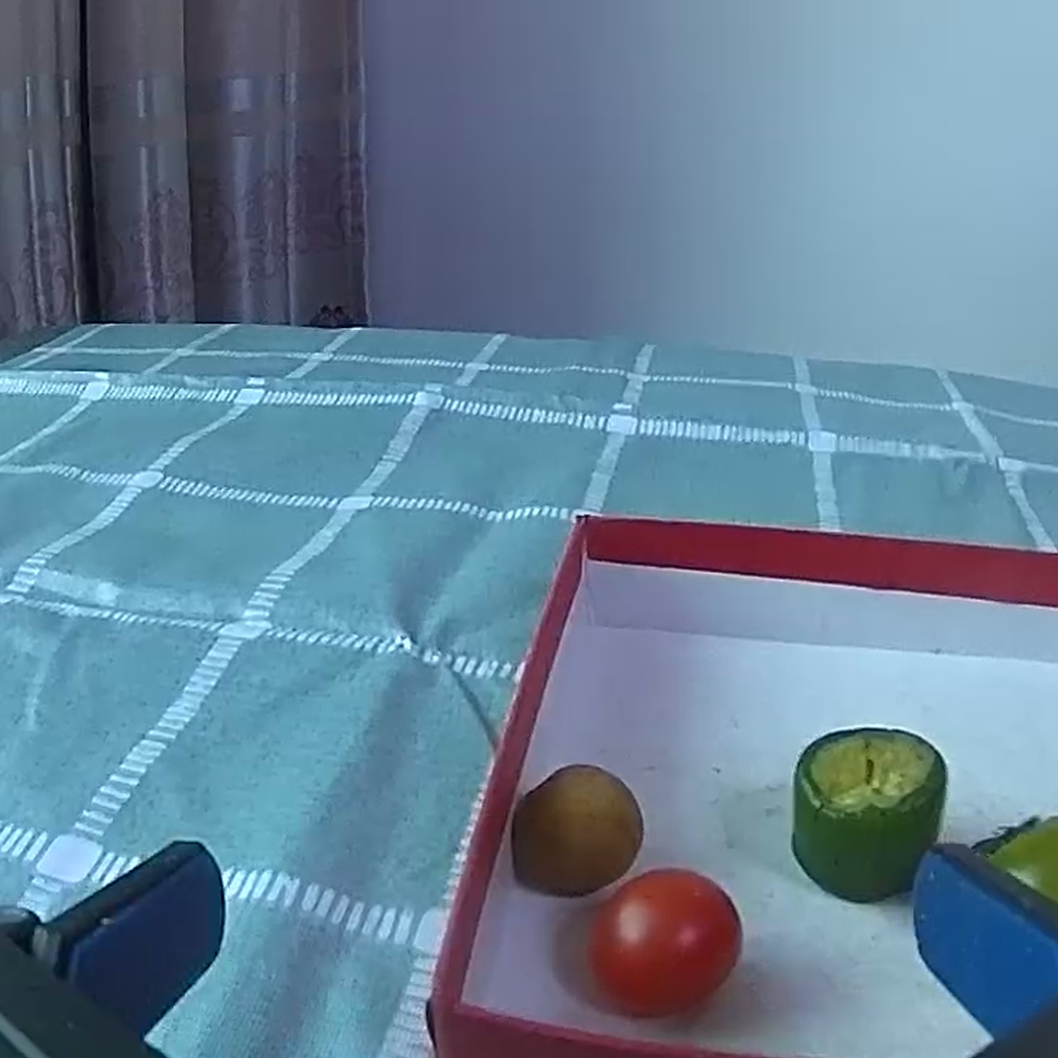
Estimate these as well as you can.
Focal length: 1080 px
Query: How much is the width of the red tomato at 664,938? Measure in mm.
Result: 28 mm, roughly.
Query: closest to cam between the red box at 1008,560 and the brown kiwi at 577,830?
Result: The brown kiwi is closer.
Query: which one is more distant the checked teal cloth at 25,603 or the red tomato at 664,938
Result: My answer is the checked teal cloth.
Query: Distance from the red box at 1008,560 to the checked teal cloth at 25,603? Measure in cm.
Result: My estimate is 31.0 cm.
